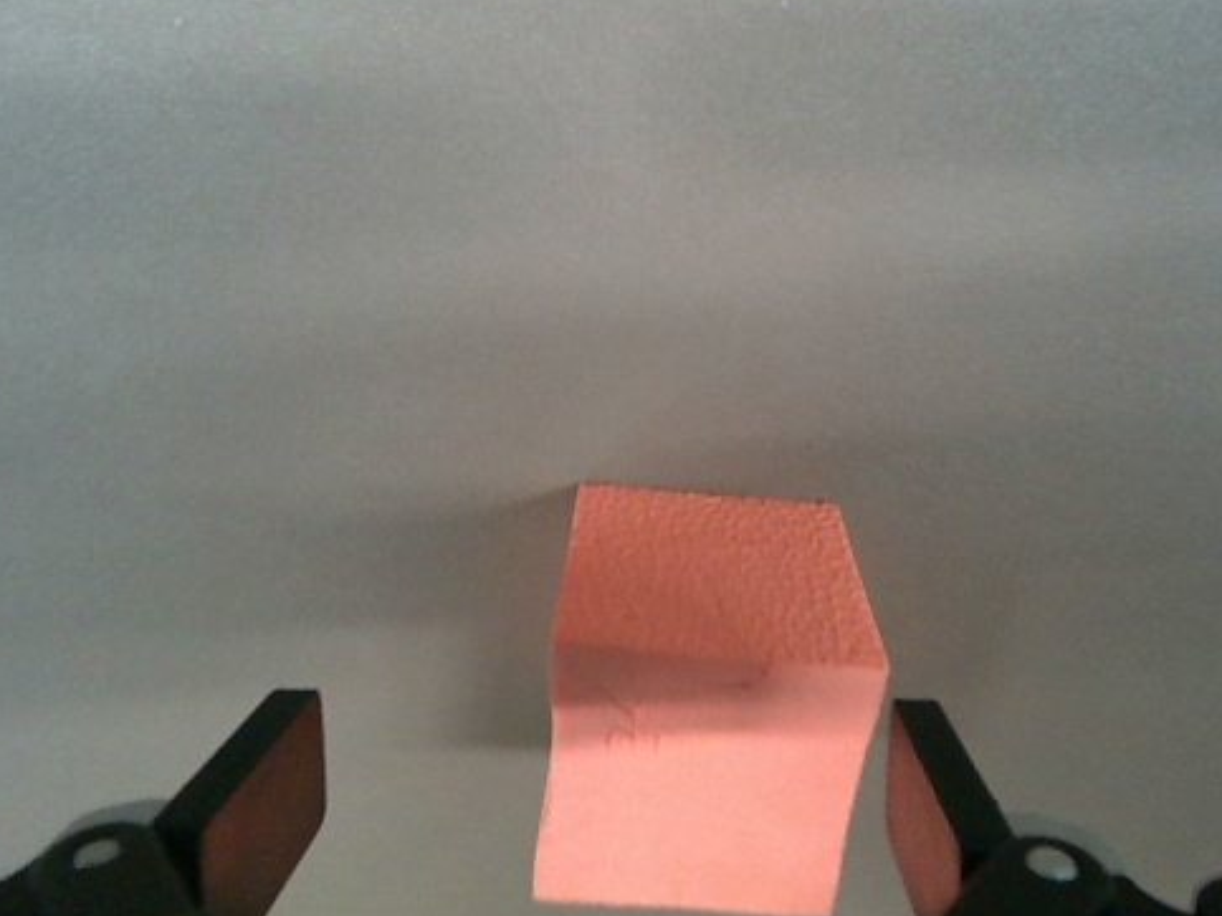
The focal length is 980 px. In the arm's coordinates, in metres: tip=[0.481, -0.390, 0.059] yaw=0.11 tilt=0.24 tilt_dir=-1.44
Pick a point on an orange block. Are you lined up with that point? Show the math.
Orange block: pixel (709, 702)
Going straight down, the gripper lands at: (608, 732)
Offset right in the picture ~ 0.018 m
Offset up in the picture ~ 0.006 m
Picture right, in the arm's axes = (cos(yaw), sin(yaw)) = (cos(0.11), sin(0.11)) = (0.994, 0.110)
Picture up, in the arm's axes = (-sin(yaw), cos(yaw)) = (-0.110, 0.994)
Move = offset right * picture right + offset up * picture up = 0.018 * (0.994, 0.110) + 0.006 * (-0.110, 0.994) = (0.017, 0.008) m
New position = tip + move = (0.481, -0.390) + (0.017, 0.008) = (0.498, -0.382) m
Distance to move = sqrt(0.017**2 + 0.008**2) = 0.019 m
Lined up (within 0.02 m)? 0.019 < 0.02, so yes
